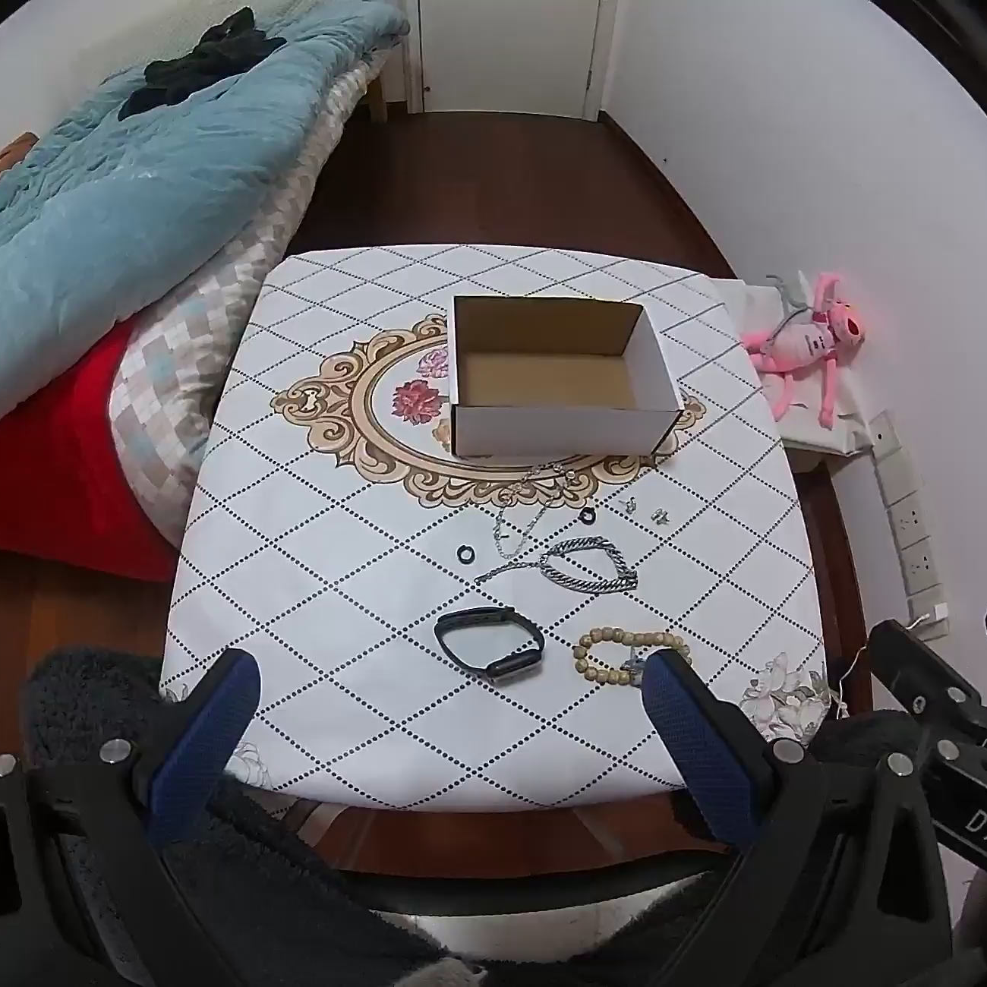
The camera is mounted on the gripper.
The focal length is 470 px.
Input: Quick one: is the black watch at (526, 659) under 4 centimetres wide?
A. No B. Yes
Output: A
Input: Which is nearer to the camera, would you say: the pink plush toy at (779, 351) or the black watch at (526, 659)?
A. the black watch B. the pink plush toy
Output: A
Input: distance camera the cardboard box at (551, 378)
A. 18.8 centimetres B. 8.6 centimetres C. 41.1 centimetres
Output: C
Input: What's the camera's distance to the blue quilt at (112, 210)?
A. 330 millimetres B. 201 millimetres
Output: A
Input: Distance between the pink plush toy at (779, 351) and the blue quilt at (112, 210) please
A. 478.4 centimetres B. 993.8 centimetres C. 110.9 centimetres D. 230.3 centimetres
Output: C
